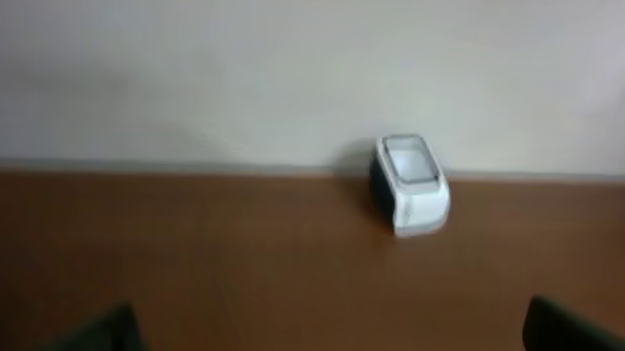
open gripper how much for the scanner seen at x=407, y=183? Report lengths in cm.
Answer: 10.8 cm
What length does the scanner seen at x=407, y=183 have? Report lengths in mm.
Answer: 153 mm
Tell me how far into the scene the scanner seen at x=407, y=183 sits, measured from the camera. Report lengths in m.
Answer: 0.543 m
